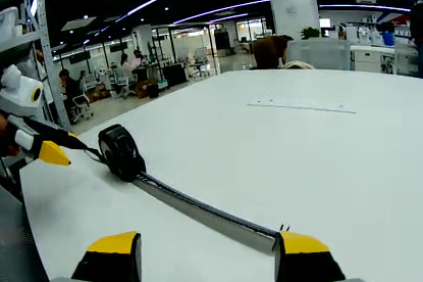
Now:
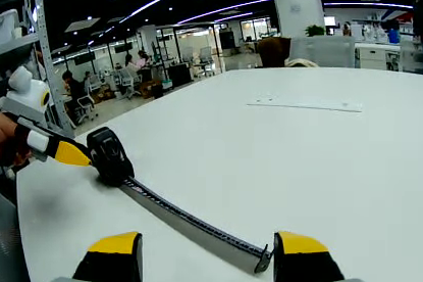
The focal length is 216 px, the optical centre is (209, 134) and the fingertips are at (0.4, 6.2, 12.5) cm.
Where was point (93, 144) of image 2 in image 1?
[106, 141]
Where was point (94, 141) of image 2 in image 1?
[107, 138]
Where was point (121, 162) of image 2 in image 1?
[134, 159]
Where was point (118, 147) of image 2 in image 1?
[131, 144]
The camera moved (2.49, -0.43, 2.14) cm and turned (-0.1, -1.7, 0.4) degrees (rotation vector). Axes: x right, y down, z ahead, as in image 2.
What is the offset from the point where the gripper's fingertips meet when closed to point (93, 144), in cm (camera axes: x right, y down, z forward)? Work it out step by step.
Same point in image 1: (106, 141)
Lens distortion: too large to triangulate
Estimated depth ≈ 30.6 cm
Right of the camera ≈ -18.3 cm
Down from the camera ≈ 1.6 cm
From the fingertips = (right, down, depth) − fingertips = (-18.3, 1.6, 30.6) − (0.4, 6.2, 12.5) = (-18.7, -4.6, 18.1) cm
Between the fingers? no
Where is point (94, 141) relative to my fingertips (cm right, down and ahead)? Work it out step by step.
Same point in image 1: (107, 138)
Lens distortion: too large to triangulate
Estimated depth ≈ 30.3 cm
Right of the camera ≈ -17.9 cm
Down from the camera ≈ 1.1 cm
From the fingertips = (right, down, depth) − fingertips = (-17.9, 1.1, 30.3) − (0.4, 6.2, 12.5) = (-18.3, -5.1, 17.8) cm
Between the fingers? no
